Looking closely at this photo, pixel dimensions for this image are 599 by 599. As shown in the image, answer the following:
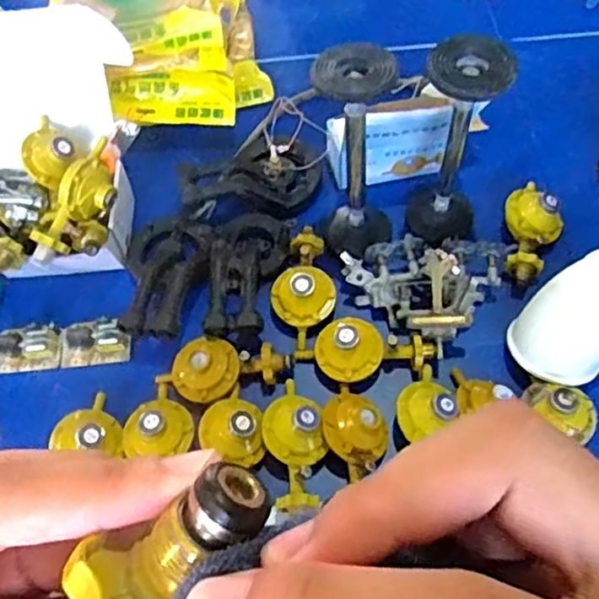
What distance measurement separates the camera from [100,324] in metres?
0.830

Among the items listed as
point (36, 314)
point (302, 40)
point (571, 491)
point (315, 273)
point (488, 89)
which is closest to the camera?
point (571, 491)

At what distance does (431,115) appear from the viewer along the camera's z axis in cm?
84.0

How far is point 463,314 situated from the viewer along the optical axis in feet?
2.533

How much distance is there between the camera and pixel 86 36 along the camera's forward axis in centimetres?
85.4

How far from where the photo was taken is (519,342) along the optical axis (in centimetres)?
78.4

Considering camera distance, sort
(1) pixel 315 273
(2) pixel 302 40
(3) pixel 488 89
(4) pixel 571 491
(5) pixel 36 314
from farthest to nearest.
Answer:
(2) pixel 302 40
(5) pixel 36 314
(1) pixel 315 273
(3) pixel 488 89
(4) pixel 571 491

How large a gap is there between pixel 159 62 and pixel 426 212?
46.0cm

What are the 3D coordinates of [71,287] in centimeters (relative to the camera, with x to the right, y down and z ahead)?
(-32.2, -1.7, 90.4)

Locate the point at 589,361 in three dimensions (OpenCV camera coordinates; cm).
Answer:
(34.0, 7.3, 75.1)

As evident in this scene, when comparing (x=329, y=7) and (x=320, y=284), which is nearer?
(x=320, y=284)

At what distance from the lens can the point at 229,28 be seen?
1071mm

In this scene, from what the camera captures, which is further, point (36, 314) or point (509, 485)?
point (36, 314)

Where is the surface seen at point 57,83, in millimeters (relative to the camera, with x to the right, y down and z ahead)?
(-331, -295, 876)

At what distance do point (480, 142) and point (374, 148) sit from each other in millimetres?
244

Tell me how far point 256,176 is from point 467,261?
1.066 ft

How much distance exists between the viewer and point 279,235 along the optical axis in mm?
880

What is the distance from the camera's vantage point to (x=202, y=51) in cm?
97.3

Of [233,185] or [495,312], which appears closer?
[495,312]

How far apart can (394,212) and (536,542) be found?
0.835 meters

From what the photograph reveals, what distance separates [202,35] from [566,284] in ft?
2.060

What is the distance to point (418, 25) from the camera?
1.151 metres

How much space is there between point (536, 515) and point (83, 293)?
2.842 ft
